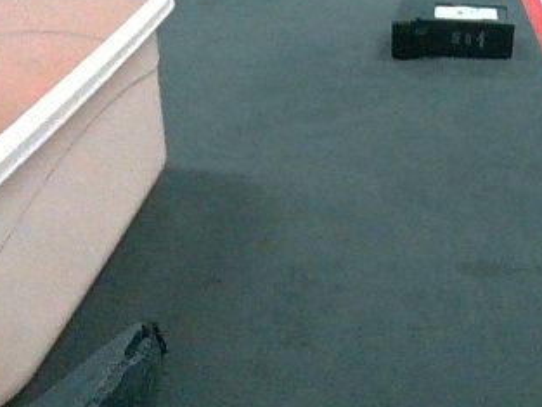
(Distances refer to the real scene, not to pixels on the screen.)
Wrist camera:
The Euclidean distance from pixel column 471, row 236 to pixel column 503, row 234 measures 22 mm.
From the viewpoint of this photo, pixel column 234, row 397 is 374 mm away.
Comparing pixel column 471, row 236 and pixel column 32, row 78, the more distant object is pixel column 32, row 78.
